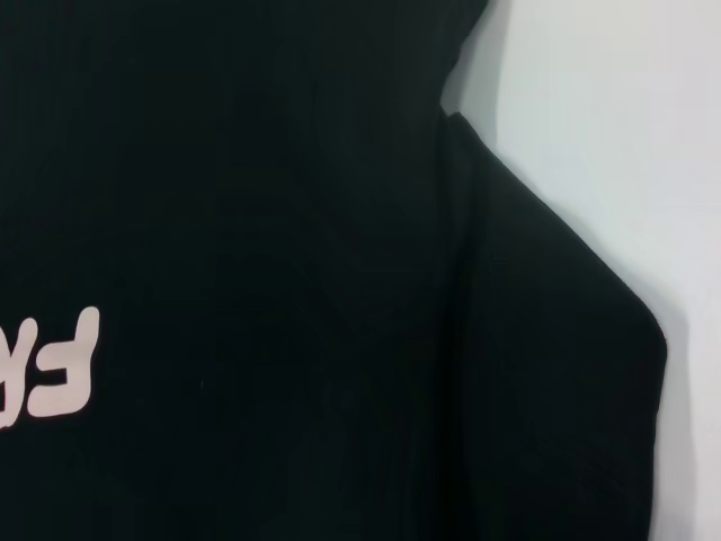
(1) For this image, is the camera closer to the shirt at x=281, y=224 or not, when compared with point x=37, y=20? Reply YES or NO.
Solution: YES
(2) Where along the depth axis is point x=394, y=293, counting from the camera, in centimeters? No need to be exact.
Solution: about 24 centimeters
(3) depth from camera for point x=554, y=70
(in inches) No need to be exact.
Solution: about 10 inches
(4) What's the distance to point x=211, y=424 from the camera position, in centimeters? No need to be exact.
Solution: about 26 centimeters
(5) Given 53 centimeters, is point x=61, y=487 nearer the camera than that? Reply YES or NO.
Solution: YES
